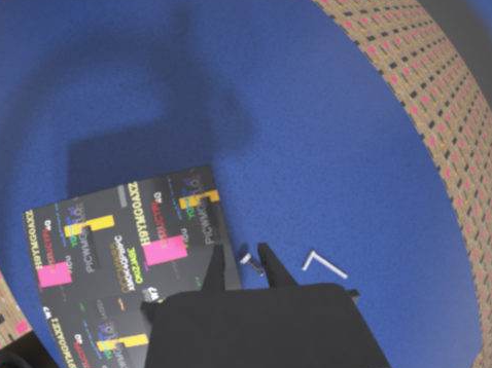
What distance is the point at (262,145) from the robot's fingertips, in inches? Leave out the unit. 6.8
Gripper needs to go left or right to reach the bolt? right
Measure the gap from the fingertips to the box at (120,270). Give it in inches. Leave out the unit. 3.5
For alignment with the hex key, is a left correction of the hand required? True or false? false
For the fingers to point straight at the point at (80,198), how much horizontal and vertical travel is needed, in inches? left: 4.7 and up: 1.2
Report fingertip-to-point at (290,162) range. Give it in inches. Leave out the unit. 6.9
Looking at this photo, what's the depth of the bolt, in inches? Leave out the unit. 10.6
